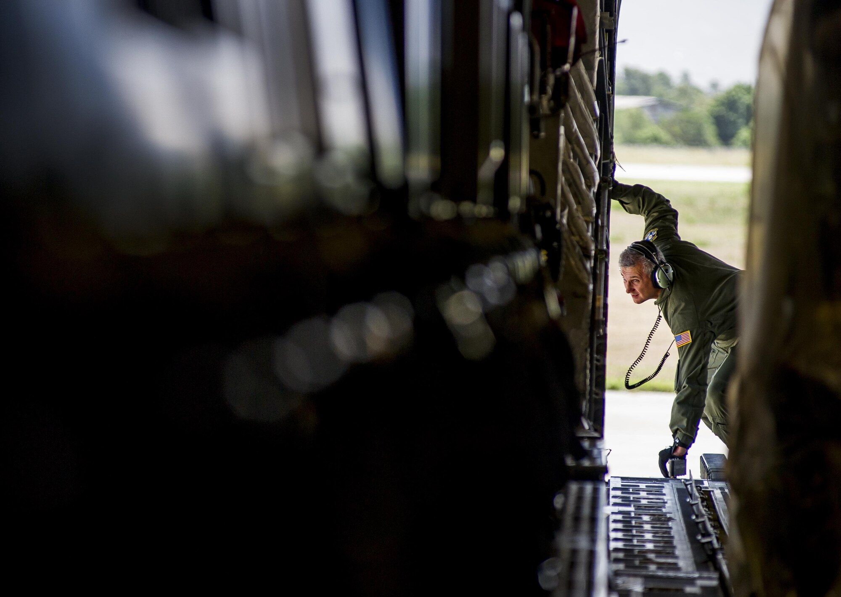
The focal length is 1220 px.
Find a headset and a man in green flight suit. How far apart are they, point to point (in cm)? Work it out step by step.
Headset: pixel (658, 282), depth ≈ 469.4 cm
Man in green flight suit: pixel (685, 313), depth ≈ 462.5 cm
Gap in the image plane ≈ 14.6 cm
Depth gap = 469.4 - 462.5 = 6.9 cm
Total distance = √(gap in the image plane² + depth gap²) = √(14.6² + 6.9²) = 16.1 cm
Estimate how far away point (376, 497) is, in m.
2.18
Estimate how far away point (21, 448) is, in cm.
203.3
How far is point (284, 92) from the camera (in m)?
2.24
